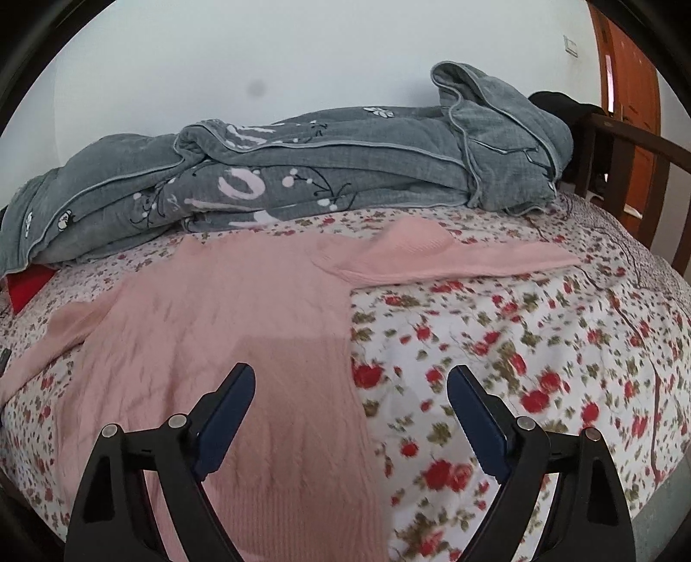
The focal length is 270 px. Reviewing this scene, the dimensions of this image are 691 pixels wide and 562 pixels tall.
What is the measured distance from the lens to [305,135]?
0.47m

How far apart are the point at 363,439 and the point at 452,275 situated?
229 millimetres

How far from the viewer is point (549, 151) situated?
377mm

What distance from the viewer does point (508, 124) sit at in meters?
0.39

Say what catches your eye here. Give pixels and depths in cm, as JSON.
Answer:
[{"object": "flowered bedsheet", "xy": [518, 346], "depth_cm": 19.4}, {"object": "pink knit sweater", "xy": [215, 328], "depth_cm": 27.1}, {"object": "rumpled grey quilt", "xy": [302, 172], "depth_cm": 45.8}]

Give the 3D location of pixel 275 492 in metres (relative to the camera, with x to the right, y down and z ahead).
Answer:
(-0.054, 0.141, 0.147)

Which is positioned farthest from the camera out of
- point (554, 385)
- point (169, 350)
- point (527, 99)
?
point (527, 99)

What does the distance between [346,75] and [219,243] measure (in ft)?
1.99

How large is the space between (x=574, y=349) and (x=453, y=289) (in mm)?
160

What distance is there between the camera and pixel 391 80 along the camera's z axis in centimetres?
59.6

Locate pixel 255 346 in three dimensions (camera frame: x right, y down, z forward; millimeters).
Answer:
(-94, 51, 250)

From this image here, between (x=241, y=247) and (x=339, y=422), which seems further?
(x=241, y=247)

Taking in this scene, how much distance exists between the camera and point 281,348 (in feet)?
0.82

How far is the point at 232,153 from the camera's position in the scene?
45.0 cm

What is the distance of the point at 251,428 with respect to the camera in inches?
7.26

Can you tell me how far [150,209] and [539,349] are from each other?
2.263 ft

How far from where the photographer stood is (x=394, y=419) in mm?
184

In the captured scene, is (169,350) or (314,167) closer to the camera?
(169,350)
